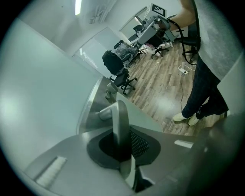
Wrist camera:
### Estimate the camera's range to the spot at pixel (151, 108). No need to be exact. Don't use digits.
ninety-eight centimetres

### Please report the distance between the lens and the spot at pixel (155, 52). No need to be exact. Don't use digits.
one hundred thirty-four centimetres

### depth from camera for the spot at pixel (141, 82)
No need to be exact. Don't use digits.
one hundred forty-eight centimetres

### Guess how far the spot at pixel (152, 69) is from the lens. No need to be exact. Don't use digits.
one hundred forty-one centimetres

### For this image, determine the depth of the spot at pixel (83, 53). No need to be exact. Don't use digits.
one hundred eighty-seven centimetres

